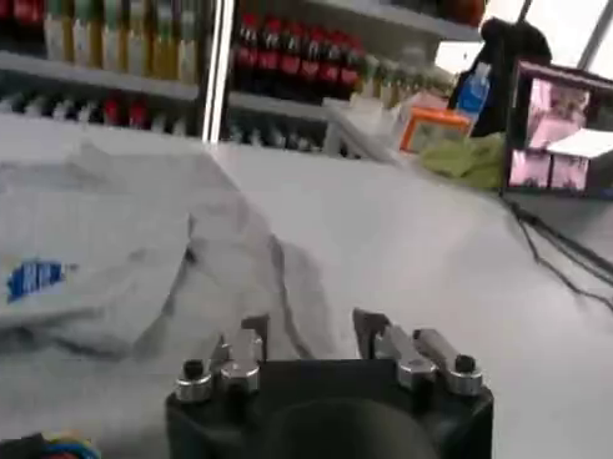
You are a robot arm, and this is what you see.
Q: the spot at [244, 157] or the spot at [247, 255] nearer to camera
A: spot at [247, 255]
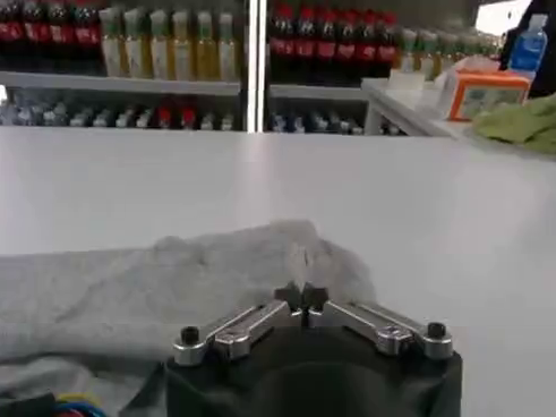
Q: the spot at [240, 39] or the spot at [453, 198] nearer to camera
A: spot at [453, 198]
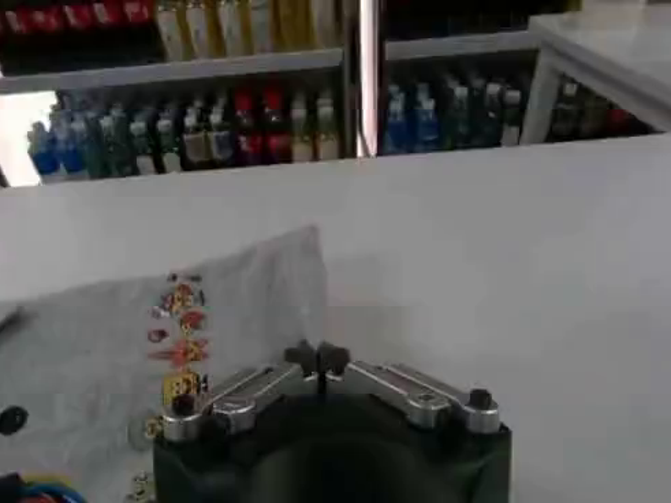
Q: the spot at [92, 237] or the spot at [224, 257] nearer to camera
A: spot at [224, 257]
